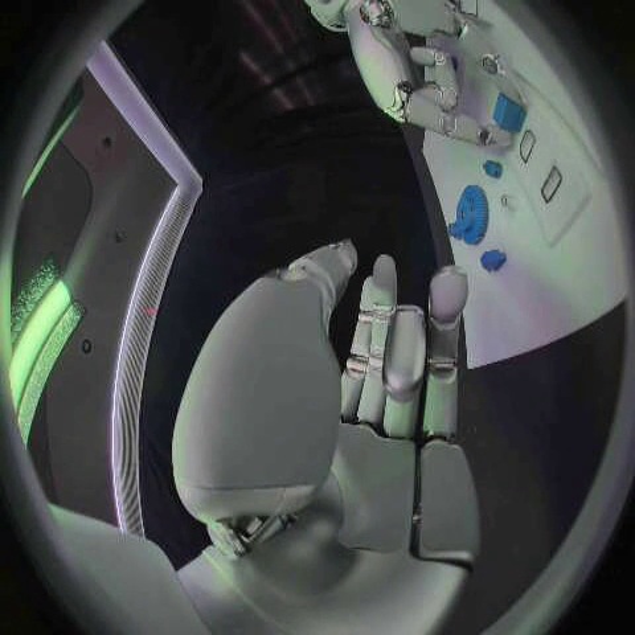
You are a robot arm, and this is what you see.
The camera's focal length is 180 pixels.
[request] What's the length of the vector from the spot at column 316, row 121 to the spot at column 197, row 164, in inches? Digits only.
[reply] 48.6
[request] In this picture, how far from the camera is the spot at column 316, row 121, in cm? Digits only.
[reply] 110.6
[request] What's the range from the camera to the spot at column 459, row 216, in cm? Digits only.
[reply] 18.4
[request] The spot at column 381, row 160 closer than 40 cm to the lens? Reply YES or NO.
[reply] NO.
